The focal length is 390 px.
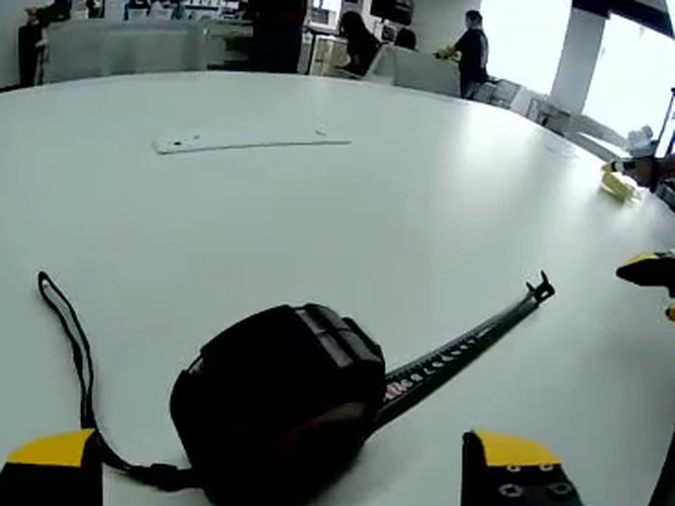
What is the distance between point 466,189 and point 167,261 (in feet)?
1.39

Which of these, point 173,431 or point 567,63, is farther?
point 567,63

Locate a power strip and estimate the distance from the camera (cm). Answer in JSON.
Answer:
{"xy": [250, 142], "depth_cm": 50.0}

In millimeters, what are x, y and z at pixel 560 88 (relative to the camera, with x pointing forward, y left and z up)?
(4594, -3306, 2384)

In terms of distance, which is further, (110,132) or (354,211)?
(110,132)

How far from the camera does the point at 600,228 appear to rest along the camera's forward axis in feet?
1.91

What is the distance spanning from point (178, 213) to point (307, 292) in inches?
5.65

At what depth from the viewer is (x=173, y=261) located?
0.876 feet

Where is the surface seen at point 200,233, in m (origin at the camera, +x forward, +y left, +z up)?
(0.303, 0.112, 0.016)

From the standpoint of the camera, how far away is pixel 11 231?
0.24 m

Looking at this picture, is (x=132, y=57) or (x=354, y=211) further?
(x=132, y=57)

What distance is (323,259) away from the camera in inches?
12.23

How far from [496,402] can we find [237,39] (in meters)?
3.40

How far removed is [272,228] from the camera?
13.12 inches

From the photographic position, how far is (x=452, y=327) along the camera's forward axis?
275mm

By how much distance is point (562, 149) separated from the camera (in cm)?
119.4

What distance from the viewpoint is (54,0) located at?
3.04 m

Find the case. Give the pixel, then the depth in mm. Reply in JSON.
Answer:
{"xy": [277, 400], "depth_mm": 112}

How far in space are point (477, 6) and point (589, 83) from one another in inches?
90.64
